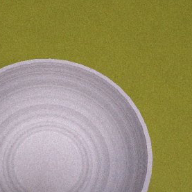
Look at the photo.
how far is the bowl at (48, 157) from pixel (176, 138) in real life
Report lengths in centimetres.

11 centimeters

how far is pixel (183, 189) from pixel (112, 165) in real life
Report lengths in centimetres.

7 centimeters

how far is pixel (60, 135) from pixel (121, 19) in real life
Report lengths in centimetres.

16 centimeters

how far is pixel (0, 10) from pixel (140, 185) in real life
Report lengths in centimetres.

22 centimeters

